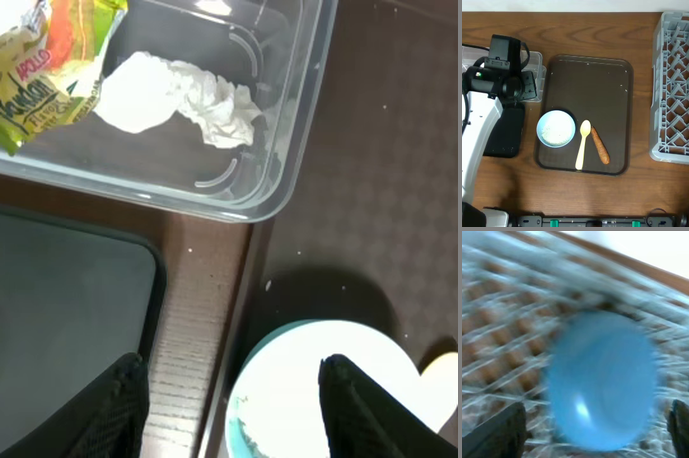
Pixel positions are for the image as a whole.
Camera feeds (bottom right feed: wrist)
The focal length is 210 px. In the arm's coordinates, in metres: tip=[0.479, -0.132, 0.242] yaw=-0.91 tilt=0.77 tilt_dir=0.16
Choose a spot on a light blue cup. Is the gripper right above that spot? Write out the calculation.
Light blue cup: pixel (603, 379)
Spot straight below the gripper: (528, 399)
Gap right in the picture: about 0.076 m
Gap up in the picture: about 0.027 m
Picture right, in the arm's axes = (cos(yaw), sin(yaw)) = (cos(-0.91), sin(-0.91)) = (0.614, -0.790)
Picture up, in the arm's axes = (-sin(yaw), cos(yaw)) = (0.790, 0.614)
Move = gap right * picture right + gap up * picture up = 0.076 * (0.614, -0.790) + 0.027 * (0.790, 0.614) = (0.068, -0.043) m
Target = tip + move = (0.479, -0.132) + (0.068, -0.043) = (0.547, -0.175) m
Distance to move = sqrt(0.068^2 + (-0.043)^2) = 0.080 m
Lined up (within 0.02 m)? 0.080 >= 0.02, so no
